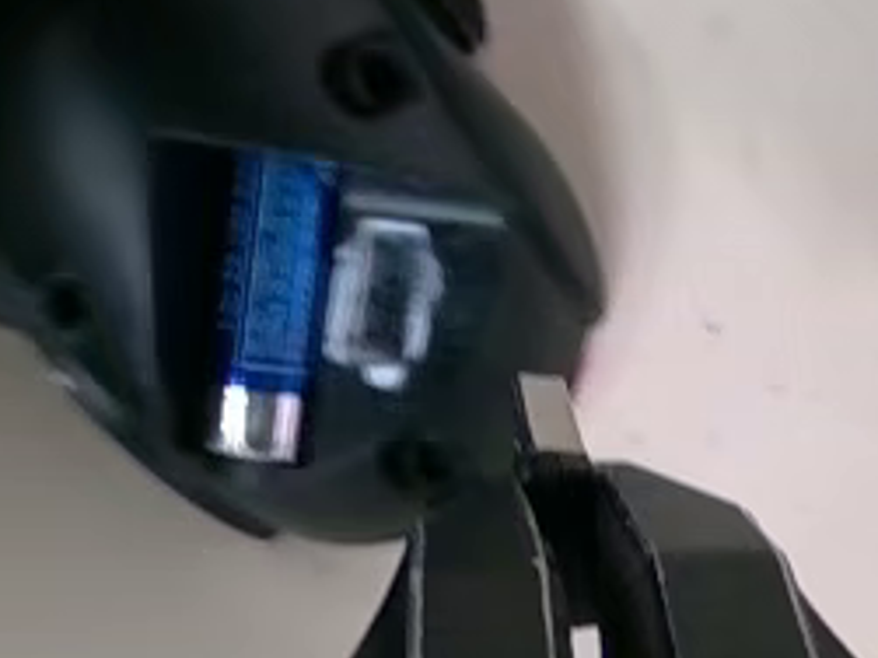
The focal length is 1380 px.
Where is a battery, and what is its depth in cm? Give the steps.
Location: (281, 194)
Edge pixels: (254, 458), (287, 156)
Span in pixels = √((287 - 254)² + (458 - 156)²) = 304 px
Physical span ≈ 3.5 cm
Distance from the camera = focal length · physical span / span in pixels = 1380 · 3.5 / 304 = 15.9 cm
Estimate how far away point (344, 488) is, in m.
0.17
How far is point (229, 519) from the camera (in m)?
0.18
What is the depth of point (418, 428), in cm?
16.2
